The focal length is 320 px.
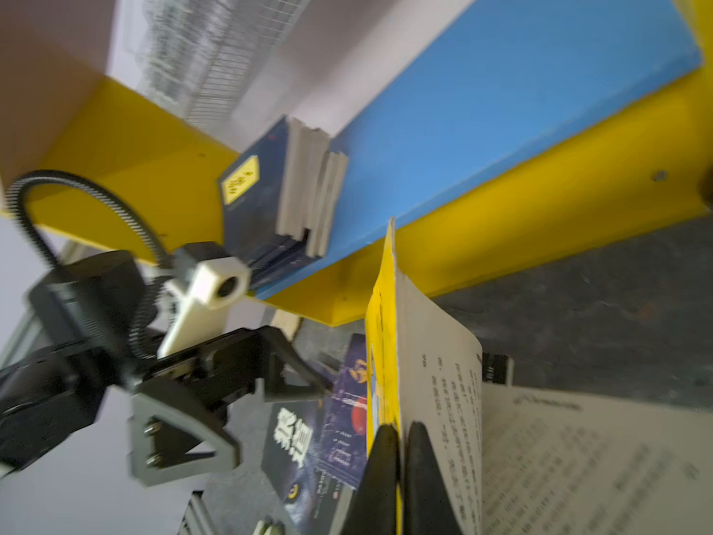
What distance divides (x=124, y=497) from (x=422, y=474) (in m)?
0.929

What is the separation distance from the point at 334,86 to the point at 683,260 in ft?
1.822

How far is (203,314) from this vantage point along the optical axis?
27.8cm

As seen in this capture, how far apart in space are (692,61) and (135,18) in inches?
27.73

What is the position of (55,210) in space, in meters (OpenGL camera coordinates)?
(-0.312, 0.056, -0.382)

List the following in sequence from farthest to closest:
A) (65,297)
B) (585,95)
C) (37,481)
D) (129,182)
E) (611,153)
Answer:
(37,481), (129,182), (65,297), (611,153), (585,95)

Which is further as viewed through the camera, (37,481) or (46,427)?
(37,481)

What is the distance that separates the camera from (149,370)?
26.1 centimetres

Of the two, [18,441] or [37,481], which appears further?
[37,481]

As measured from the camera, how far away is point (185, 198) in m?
0.464

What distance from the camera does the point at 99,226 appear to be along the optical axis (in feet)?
1.318

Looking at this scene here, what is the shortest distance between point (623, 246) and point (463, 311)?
0.529 ft

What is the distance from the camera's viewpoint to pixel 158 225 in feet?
1.434

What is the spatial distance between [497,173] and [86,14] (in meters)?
0.382

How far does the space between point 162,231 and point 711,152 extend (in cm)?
55.0

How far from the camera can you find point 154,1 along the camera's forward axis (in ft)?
1.644

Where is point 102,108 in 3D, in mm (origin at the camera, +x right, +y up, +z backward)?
(-307, 184, -436)

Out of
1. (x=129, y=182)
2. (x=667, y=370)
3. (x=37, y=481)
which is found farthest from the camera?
(x=37, y=481)

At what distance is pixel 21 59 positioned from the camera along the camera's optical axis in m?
0.257

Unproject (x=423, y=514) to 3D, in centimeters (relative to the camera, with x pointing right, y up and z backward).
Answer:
(1.3, -4.4, -6.1)

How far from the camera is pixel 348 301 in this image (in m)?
0.531

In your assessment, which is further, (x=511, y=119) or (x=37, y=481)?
(x=37, y=481)

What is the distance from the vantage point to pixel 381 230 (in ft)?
0.943
